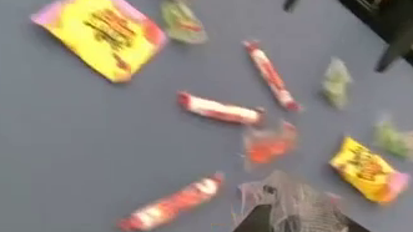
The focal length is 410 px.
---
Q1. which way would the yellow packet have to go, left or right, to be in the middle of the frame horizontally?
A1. left

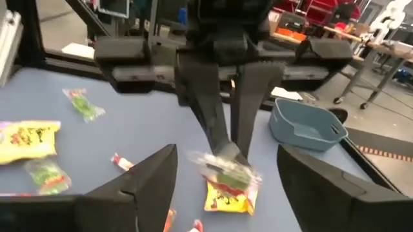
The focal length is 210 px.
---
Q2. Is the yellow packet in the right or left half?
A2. left

